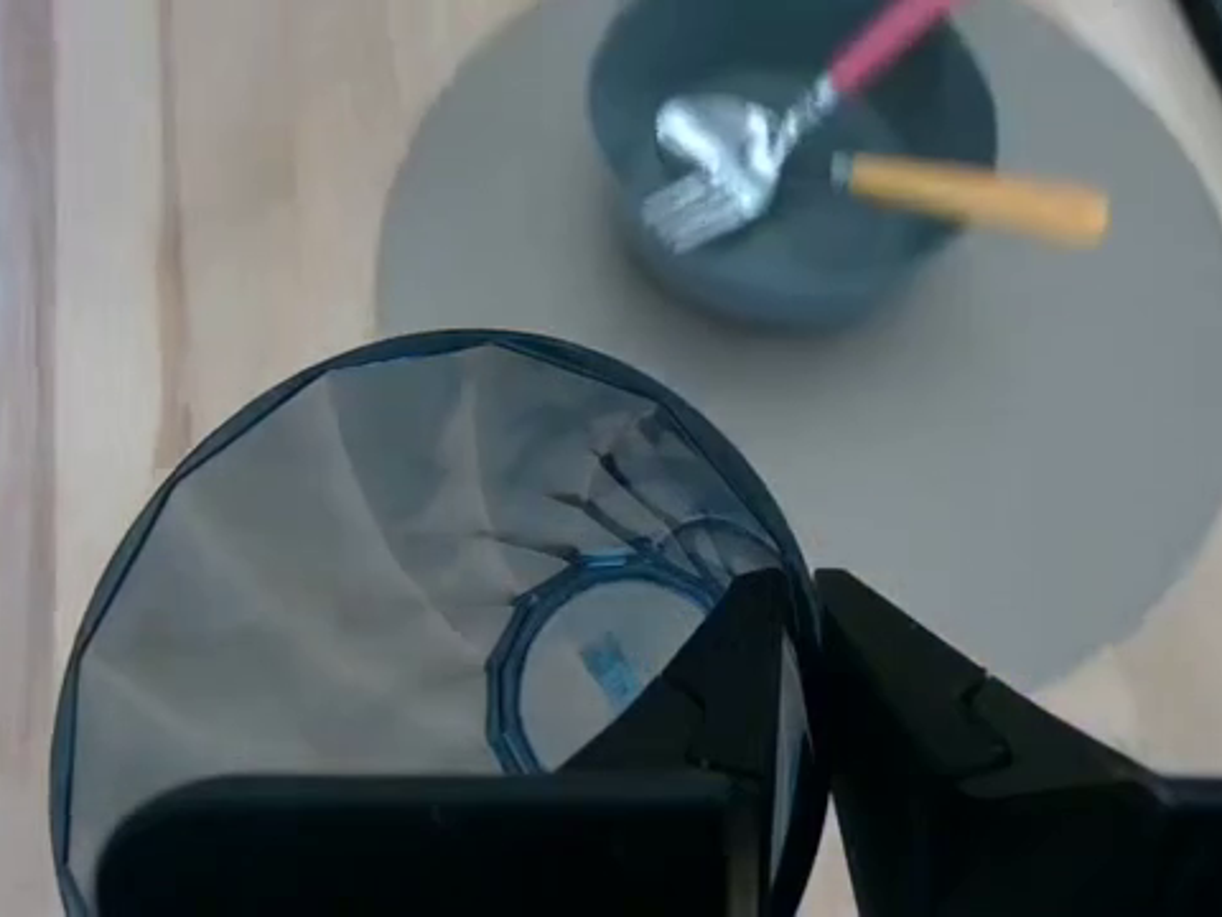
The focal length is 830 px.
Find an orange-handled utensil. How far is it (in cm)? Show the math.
Position in the image: (968, 197)
Edge pixels: (848, 174), (1108, 221)
Apparent size = √((1108 - 848)² + (221 - 174)²) = 264 px
Physical size ≈ 10.0 cm
Distance from the camera = focal length × physical size / apparent size = 830 × 10.0 / 264 = 31.4 cm
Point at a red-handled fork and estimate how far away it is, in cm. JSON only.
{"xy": [767, 128], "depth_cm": 36.8}
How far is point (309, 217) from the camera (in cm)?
34.2
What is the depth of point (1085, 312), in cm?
35.9
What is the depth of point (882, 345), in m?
0.35
